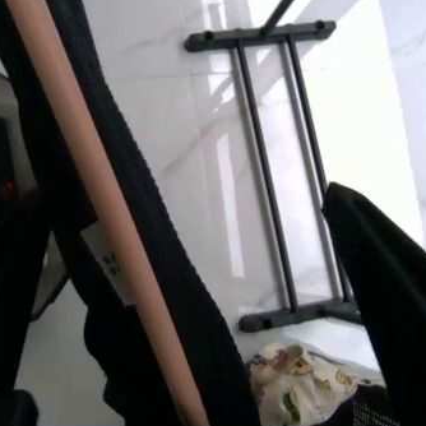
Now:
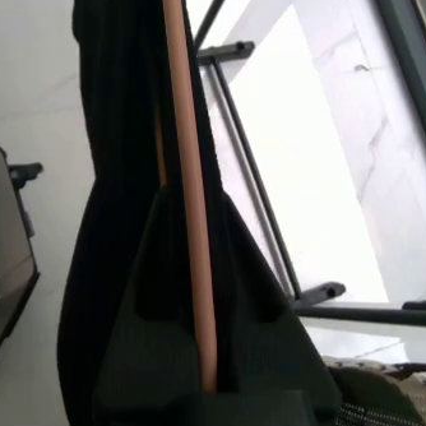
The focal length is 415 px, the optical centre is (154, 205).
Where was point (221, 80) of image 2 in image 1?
[294, 62]
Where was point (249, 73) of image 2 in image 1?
[324, 55]
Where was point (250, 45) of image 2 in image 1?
[331, 25]
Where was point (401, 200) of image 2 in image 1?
out of view
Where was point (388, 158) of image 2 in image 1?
out of view
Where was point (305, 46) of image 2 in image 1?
[392, 30]
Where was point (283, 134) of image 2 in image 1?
[354, 125]
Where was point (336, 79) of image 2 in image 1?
[421, 70]
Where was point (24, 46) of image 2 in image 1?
[93, 9]
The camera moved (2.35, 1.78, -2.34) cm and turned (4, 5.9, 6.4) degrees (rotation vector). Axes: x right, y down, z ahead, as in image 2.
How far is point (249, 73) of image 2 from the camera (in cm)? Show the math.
Same point in image 1: (324, 55)
Lens distortion: small
Corrected for the turn = (324, 55) rotated by (-4, -5.9, -6.4) degrees = (258, 77)
Shift in x = 258 - 249 = 9 px, too small to triangulate
Depth ≈ 117.2 cm
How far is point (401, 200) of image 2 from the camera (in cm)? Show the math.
Same point in image 1: out of view, so can't triangulate
Depth ≈ 118.3 cm
